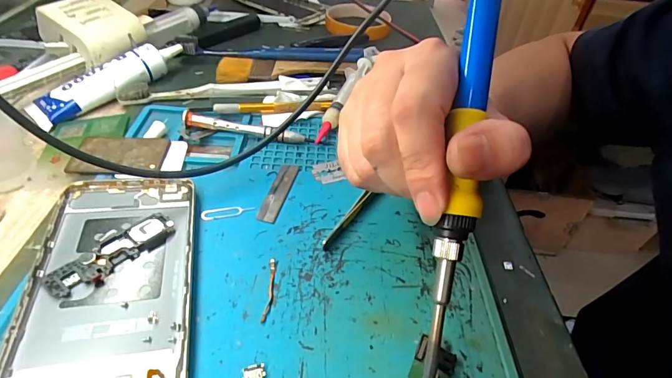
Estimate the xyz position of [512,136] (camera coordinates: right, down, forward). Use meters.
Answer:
(0.068, -0.020, 0.149)

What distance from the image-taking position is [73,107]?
31.2cm

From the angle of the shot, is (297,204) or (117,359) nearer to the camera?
(117,359)

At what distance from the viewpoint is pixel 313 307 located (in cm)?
20.4

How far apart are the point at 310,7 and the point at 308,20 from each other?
51mm

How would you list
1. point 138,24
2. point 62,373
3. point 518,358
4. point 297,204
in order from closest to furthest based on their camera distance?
1. point 62,373
2. point 518,358
3. point 297,204
4. point 138,24

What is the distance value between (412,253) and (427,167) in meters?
0.091

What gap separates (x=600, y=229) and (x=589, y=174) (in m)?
0.194

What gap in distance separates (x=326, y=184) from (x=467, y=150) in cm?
14.1

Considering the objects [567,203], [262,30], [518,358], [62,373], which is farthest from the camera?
[567,203]

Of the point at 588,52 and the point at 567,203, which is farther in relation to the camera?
the point at 567,203

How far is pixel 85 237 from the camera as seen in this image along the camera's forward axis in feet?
0.720

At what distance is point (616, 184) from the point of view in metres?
1.103

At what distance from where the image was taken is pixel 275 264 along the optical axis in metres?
0.221

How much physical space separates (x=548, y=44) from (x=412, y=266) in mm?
270

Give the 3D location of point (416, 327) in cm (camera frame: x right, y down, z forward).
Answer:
(4.1, 7.1, 19.9)

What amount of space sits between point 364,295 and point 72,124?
266mm

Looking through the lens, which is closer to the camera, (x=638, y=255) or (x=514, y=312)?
(x=514, y=312)

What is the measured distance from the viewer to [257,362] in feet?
0.596

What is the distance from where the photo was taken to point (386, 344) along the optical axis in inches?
7.52

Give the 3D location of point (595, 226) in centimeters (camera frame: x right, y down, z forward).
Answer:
(78.4, 11.2, 117.3)

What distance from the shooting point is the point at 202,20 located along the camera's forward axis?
0.429 metres

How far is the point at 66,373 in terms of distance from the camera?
0.550 feet
